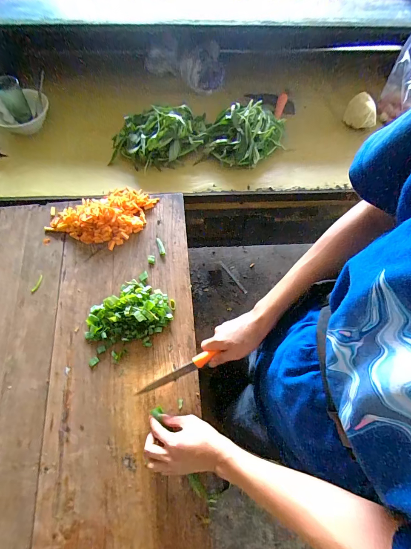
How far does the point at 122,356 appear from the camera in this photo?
1.762 ft

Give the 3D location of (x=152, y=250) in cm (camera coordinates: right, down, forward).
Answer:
(-11.7, -5.3, 62.5)

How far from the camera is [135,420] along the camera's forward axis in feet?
1.638

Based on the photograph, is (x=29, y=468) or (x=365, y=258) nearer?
(x=365, y=258)

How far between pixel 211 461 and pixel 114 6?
1.096 m

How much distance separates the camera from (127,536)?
434mm

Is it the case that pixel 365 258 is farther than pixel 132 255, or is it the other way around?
pixel 132 255

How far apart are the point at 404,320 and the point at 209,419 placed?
743 millimetres

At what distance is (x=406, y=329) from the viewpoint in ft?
0.680

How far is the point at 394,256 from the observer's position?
0.219 m

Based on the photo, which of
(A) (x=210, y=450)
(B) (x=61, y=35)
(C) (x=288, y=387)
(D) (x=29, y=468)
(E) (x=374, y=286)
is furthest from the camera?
(B) (x=61, y=35)

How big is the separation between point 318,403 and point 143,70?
0.971 m

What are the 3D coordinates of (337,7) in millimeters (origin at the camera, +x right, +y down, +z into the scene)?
(386, -783, 824)

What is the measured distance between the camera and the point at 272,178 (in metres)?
0.748

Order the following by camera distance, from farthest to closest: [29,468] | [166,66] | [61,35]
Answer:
1. [166,66]
2. [61,35]
3. [29,468]

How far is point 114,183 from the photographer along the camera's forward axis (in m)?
0.721

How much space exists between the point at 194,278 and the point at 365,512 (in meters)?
1.188

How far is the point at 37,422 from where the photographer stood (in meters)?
0.500

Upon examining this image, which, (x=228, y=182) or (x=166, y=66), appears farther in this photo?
(x=166, y=66)

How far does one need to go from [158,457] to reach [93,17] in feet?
3.799

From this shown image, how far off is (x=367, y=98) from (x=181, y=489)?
1.046 metres

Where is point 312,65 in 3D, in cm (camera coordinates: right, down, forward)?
(38.9, -75.3, 101.6)

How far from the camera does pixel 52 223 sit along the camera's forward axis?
0.645 metres
